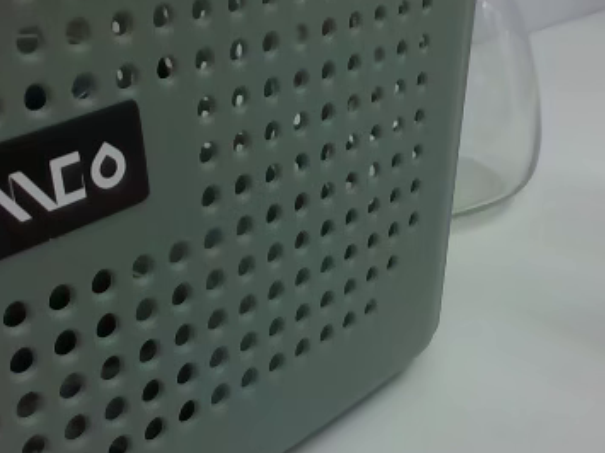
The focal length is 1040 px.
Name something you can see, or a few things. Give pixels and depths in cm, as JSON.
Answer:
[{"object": "bin wall", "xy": [249, 194], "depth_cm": 24.1}]

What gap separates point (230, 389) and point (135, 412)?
0.101 feet

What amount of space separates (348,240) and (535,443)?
0.086 meters

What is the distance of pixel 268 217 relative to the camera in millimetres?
252

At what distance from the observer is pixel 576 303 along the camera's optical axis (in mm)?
388

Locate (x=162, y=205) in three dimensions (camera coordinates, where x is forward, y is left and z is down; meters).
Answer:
(0.221, 0.030, -0.005)

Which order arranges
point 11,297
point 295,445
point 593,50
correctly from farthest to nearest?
point 593,50, point 295,445, point 11,297

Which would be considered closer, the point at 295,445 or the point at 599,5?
the point at 295,445

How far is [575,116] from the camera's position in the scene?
613 millimetres

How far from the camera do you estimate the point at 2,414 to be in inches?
8.02

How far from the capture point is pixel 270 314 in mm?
259

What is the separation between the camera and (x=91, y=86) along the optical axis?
7.84 inches

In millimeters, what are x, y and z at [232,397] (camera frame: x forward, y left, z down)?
(255, 17, 42)

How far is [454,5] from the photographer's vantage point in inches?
11.36

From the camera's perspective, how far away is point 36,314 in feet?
0.666

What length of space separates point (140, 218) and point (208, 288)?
0.029 meters

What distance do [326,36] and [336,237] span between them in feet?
0.176

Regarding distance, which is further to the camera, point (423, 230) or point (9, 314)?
point (423, 230)
